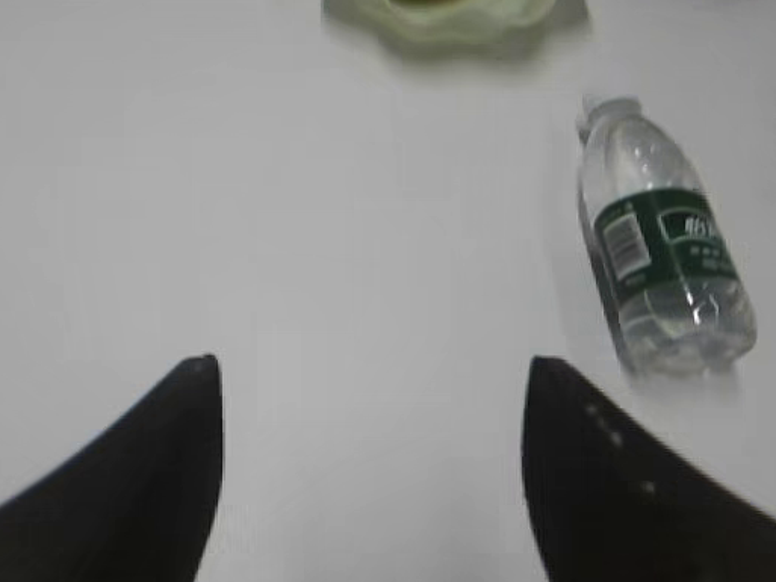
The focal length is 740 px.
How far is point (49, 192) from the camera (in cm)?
42.0
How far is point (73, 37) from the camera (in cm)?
50.3
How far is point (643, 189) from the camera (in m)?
0.380
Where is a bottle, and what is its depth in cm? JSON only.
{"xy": [681, 300], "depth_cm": 34.3}
